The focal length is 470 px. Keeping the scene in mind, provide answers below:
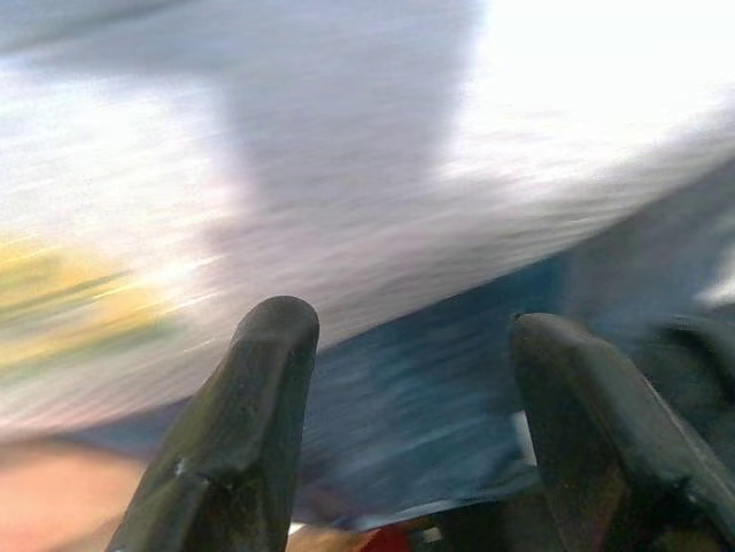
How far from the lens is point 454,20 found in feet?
0.300

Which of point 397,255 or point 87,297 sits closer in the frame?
point 87,297

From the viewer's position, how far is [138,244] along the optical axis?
10.6cm

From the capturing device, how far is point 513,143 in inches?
5.07

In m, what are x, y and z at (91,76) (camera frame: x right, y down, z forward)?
(-0.047, -0.034, 0.075)

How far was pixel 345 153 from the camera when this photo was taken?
10.8 centimetres

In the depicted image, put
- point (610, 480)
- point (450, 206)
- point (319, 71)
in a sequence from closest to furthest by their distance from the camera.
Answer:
point (610, 480), point (319, 71), point (450, 206)

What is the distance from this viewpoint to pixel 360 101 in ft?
0.321

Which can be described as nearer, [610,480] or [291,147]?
[610,480]

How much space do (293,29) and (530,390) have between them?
3.23 inches

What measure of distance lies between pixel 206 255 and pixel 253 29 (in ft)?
0.191

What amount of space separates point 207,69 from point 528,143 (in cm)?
9.0

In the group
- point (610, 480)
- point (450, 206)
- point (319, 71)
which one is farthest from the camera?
point (450, 206)

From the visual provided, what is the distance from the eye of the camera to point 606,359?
0.237 ft

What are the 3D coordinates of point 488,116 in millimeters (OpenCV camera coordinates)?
(30, -42, 117)

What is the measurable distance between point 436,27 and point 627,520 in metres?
0.090

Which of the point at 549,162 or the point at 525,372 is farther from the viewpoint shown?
the point at 549,162

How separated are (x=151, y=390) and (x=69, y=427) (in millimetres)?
34

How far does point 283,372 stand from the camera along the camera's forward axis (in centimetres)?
7.1

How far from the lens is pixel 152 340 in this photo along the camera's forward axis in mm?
140

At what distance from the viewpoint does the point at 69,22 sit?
6.9 centimetres

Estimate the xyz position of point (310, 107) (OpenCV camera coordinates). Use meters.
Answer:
(-0.013, -0.035, 0.094)
